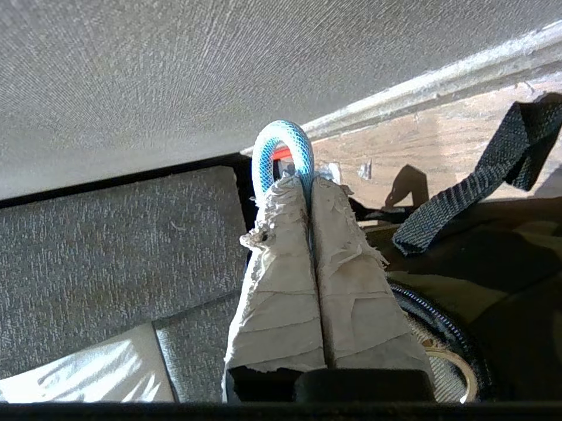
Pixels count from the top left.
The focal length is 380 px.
> What distance is the bag at pixel 541,292 from the camera at in millimetres? Reply in plain English.
Its depth is about 182 mm.
> What's the 3D distance the bag at pixel 541,292 to the spot at 559,198 in millimetres? Reply in plain English.
I'd say 132 mm.
> Estimate the real-world distance between the spot at 194,313 and the spot at 489,96. Use millimetres. Reply in plain English.
The distance is about 602 mm.
> Depth estimate for the spot at 548,99, please. Use millimetres. Reply in plain English.
Somewhere near 264 mm.
> Distance from camera: which is greater, the spot at 489,96 or the spot at 124,327? Reply in plain English.
That would be the spot at 124,327.
> Given 300 mm, is the spot at 143,318 nearer the camera than that? Return a boolean.
false
> What's the depth of the spot at 194,313 in this frame in millimetres? Reply in plain English.
About 718 mm from the camera.
